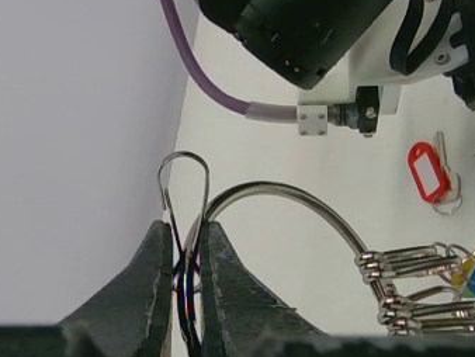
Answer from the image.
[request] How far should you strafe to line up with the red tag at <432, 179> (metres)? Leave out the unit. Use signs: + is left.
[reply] -0.163
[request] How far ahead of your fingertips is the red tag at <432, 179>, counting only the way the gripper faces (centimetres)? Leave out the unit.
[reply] 15.7
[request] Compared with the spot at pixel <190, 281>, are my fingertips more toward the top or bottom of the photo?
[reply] top
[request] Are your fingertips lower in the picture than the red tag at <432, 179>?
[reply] yes
